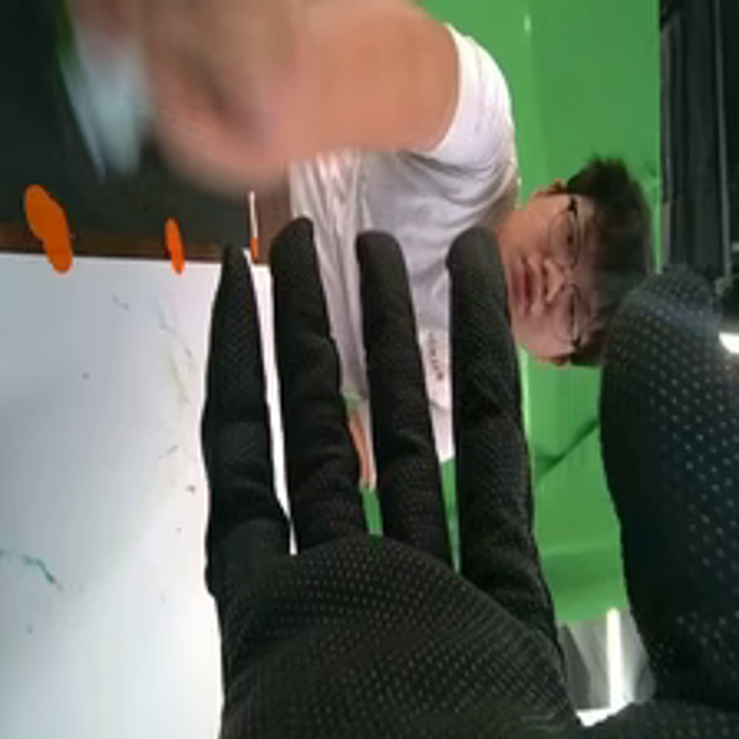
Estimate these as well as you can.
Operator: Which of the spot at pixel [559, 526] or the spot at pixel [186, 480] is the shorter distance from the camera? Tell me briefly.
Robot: Closer: the spot at pixel [186, 480]
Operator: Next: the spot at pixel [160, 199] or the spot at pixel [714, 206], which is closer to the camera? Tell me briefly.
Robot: Closer: the spot at pixel [160, 199]
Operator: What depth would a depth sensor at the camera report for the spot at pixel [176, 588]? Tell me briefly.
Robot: 22.8 centimetres, roughly.
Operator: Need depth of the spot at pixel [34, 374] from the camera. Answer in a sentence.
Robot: That's 15.3 centimetres.
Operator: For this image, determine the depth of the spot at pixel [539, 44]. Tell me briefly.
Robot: Roughly 136.1 centimetres from the viewpoint.
